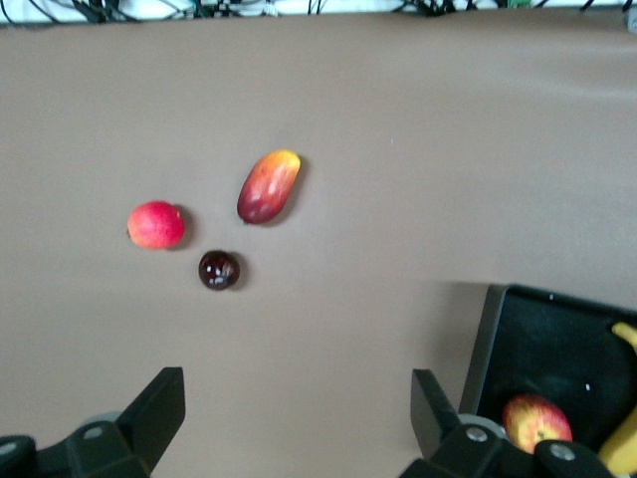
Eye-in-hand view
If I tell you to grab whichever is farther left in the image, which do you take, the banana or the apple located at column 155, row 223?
the apple
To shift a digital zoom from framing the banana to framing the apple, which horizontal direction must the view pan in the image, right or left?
left
